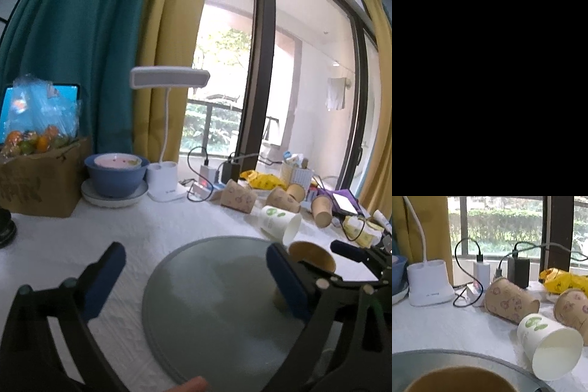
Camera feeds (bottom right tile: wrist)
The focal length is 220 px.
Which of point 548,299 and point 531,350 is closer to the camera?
point 531,350

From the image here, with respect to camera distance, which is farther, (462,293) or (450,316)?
(462,293)

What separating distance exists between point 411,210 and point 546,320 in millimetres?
325

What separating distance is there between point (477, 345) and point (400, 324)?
15.1 centimetres

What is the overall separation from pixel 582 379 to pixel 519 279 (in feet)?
0.88

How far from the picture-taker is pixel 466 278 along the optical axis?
61.0 centimetres

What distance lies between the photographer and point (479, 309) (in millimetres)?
438

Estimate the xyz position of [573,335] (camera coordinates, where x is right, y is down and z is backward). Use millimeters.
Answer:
(99, 45, -239)

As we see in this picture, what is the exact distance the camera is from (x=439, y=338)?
32.9 centimetres

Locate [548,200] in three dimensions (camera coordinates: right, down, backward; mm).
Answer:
(163, -255, -530)

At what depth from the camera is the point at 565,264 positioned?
0.56m

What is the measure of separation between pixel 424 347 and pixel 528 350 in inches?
6.03

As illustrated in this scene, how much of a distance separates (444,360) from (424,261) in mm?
284

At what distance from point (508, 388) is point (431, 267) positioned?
0.39m

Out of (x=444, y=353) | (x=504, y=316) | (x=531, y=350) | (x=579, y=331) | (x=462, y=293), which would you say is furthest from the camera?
(x=462, y=293)

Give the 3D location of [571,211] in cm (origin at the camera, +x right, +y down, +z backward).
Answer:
(22.4, -22.6, -52.9)

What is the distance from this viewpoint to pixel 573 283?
44.6 cm

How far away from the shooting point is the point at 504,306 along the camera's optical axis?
0.38 meters

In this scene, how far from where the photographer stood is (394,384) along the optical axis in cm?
22.0

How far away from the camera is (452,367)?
0.14 meters

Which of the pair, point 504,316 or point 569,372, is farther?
point 504,316

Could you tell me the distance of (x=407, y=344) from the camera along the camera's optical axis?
12.04 inches

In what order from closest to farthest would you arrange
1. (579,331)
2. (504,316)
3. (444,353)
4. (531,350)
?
(531,350), (444,353), (579,331), (504,316)
